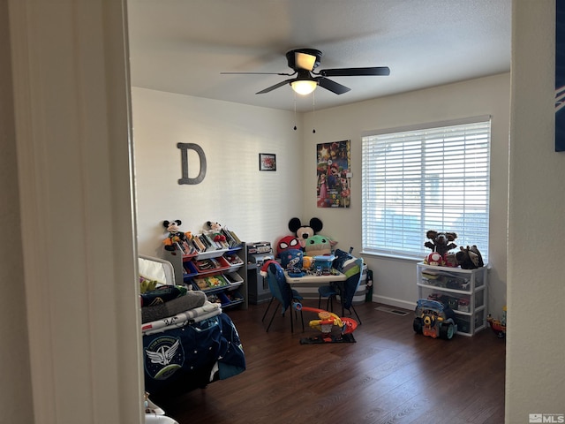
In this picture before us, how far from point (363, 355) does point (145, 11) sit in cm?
323

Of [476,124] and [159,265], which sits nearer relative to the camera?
[159,265]

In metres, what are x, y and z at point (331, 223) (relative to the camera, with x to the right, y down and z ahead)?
(0.72, 0.17, 5.93)

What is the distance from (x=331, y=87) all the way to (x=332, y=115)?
223 cm

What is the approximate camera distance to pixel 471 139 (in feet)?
14.6

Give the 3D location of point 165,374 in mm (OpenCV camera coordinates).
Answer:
(-695, 968, 2406)

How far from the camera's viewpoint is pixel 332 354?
372 centimetres

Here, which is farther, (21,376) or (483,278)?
(483,278)

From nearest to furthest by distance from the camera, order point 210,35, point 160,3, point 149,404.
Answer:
point 149,404
point 160,3
point 210,35

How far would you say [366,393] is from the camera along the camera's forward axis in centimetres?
300

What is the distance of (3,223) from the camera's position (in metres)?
0.53

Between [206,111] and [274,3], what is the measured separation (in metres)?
2.72

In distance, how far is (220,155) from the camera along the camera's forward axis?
5.21 m

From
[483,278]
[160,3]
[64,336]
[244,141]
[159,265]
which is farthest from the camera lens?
[244,141]

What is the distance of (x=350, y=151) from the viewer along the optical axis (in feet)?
18.4

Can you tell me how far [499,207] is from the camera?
4.28m

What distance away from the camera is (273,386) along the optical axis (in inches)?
123

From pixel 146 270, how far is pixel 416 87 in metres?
3.53

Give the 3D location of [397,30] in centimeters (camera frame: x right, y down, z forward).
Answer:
(83, -131, 292)

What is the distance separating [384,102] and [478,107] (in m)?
1.17

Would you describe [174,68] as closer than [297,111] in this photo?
Yes

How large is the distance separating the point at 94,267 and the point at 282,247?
5292 millimetres

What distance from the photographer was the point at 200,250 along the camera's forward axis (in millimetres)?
4816
